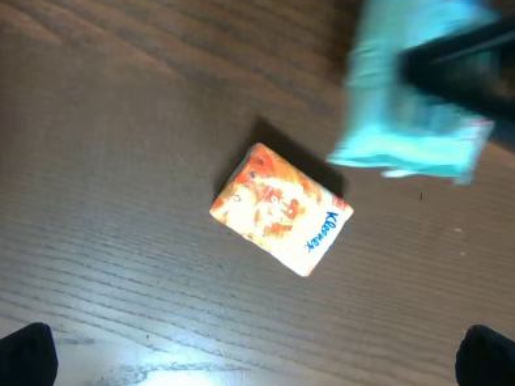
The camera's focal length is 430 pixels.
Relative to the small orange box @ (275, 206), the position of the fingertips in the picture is lower.
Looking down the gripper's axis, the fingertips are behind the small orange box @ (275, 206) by 157 mm.
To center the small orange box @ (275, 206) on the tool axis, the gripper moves 13 mm right and 44 mm down.
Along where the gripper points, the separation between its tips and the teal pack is 140 mm.
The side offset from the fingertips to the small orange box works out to 13 mm right.
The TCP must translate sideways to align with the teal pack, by 82 mm right.
